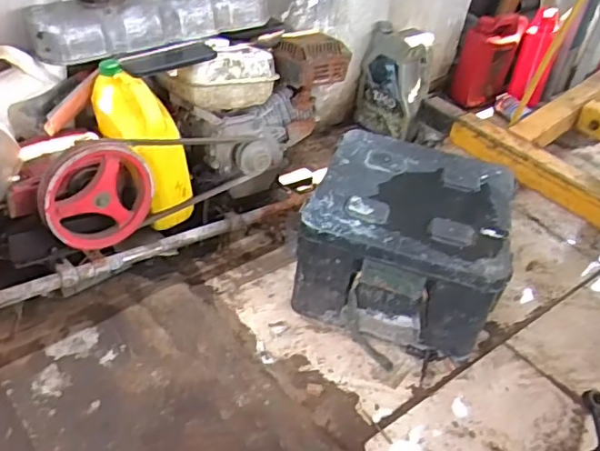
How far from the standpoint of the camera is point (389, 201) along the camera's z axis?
1074mm

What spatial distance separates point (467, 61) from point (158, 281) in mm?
1159

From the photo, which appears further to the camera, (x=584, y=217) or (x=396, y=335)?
(x=584, y=217)

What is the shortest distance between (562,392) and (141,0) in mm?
1050

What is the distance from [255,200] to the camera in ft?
4.23

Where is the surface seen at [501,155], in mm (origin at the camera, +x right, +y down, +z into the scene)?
(491, -170, 1400)

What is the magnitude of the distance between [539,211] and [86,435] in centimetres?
118.5

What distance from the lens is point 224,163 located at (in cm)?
115.9

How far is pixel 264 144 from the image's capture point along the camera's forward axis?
1169 mm

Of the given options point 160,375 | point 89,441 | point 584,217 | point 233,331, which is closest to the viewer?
point 89,441

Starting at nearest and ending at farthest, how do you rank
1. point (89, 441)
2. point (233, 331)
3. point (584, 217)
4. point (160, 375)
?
point (89, 441), point (160, 375), point (233, 331), point (584, 217)

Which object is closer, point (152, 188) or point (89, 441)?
point (89, 441)

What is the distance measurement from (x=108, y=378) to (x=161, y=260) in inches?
11.31

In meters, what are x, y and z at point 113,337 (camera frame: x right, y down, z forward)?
(-0.333, 0.200, 1.024)

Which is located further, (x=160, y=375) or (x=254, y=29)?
(x=254, y=29)

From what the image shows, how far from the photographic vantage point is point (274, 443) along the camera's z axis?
873mm

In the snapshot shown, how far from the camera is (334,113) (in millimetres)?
1659

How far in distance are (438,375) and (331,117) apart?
86.8 centimetres

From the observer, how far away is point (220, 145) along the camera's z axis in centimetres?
113.7

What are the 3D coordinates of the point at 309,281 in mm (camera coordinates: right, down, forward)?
(18, 103, 1060)

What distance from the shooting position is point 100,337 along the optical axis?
3.363 feet

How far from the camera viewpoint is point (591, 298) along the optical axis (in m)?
1.20

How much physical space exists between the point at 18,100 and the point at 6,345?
0.43 meters
